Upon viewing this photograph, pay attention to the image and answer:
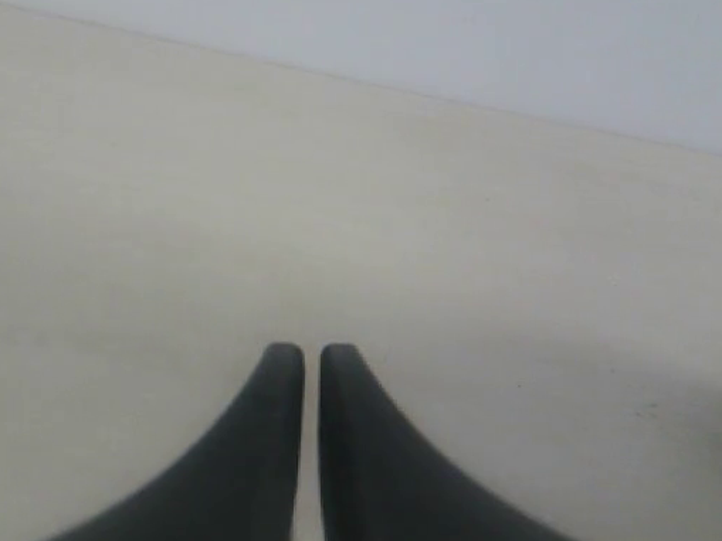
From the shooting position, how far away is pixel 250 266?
1.394 feet

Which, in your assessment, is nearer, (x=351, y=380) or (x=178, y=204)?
(x=351, y=380)

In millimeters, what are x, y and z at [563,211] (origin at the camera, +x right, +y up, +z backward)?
(159, 47, -560)

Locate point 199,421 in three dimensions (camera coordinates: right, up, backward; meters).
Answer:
(-0.076, -0.071, -0.331)

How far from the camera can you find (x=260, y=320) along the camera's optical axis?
39.1cm

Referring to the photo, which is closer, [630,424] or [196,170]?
[630,424]

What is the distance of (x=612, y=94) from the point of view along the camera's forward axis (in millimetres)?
678

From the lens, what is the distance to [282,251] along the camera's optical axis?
1.453 feet

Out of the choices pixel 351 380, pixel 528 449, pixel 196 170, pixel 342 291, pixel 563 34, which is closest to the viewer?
pixel 351 380

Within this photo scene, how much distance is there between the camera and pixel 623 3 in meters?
0.622

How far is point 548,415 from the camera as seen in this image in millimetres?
388

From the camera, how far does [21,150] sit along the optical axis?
18.37 inches

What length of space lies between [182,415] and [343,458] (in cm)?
26.7

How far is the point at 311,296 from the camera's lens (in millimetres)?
416

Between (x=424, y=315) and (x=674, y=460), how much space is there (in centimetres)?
15.0

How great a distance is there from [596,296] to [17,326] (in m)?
0.356

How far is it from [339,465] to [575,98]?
0.663 meters

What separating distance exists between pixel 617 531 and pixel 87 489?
9.45 inches

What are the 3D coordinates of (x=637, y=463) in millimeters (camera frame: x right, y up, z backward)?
(141, -99, -377)

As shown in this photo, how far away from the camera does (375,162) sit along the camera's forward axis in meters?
0.558

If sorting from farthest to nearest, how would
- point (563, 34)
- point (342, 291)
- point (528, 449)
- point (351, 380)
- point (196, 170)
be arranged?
1. point (563, 34)
2. point (196, 170)
3. point (342, 291)
4. point (528, 449)
5. point (351, 380)

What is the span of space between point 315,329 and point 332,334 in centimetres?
1.0

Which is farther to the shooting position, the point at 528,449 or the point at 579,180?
the point at 579,180
